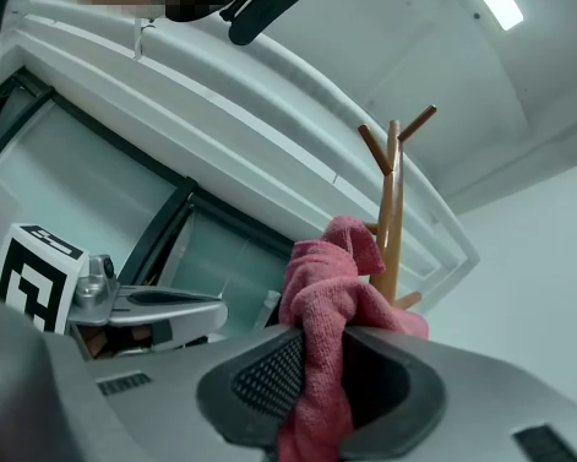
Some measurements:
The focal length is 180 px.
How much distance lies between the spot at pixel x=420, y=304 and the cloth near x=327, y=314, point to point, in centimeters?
173.6 centimeters

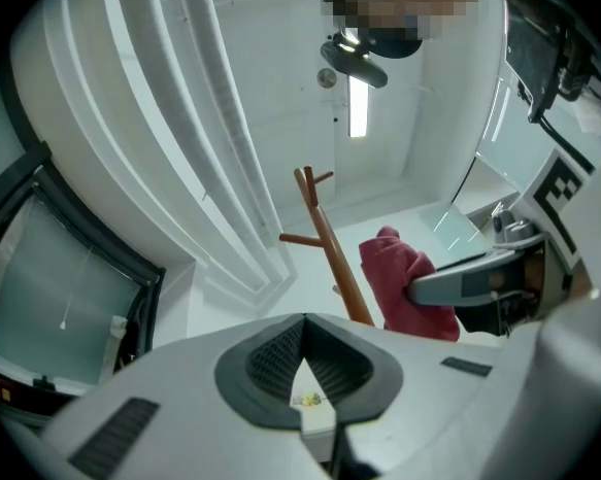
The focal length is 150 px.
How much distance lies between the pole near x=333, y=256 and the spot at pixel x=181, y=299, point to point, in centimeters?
83.9 centimeters

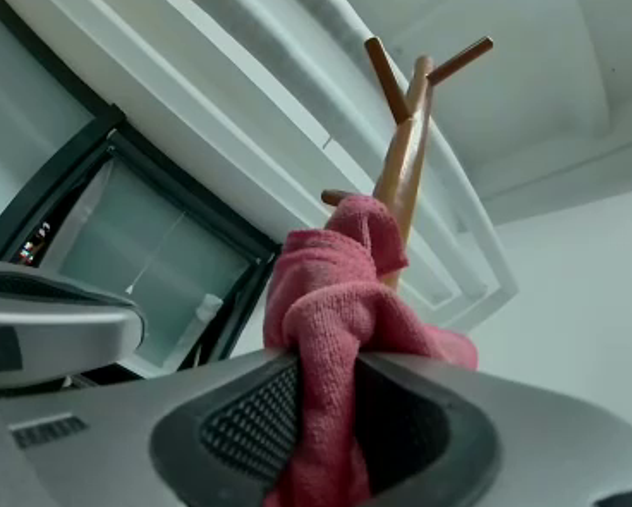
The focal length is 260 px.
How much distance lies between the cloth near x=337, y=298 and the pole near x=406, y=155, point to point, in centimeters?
14.0 centimeters

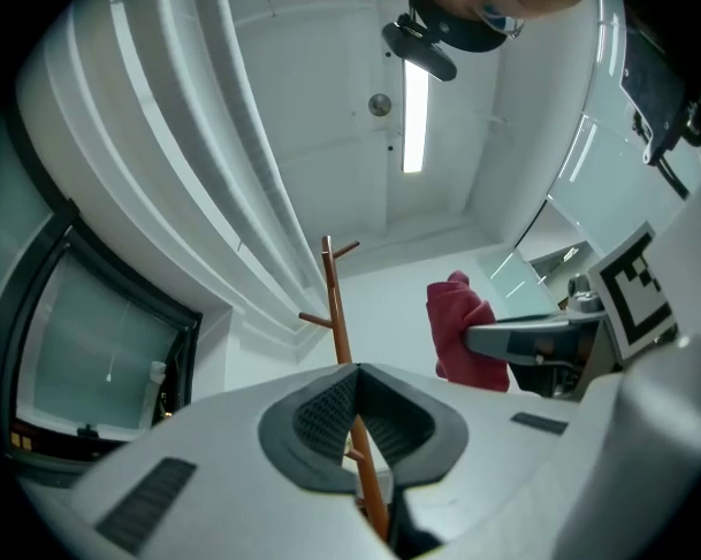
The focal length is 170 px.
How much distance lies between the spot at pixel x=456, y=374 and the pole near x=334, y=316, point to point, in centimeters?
27.9 centimeters

